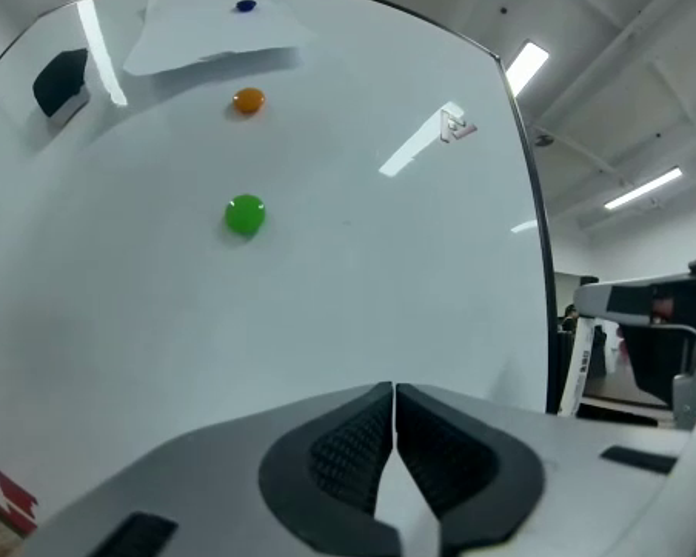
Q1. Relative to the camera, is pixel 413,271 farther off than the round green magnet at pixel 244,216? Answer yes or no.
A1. yes

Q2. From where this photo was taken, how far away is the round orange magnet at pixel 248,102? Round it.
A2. About 18 cm from the camera.

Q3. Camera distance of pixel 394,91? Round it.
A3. I'd estimate 23 cm.

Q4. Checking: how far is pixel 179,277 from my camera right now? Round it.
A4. That's 16 cm.

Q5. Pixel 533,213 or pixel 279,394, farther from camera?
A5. Pixel 533,213, I'd say.

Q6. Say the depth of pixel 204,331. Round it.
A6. It's 16 cm away.

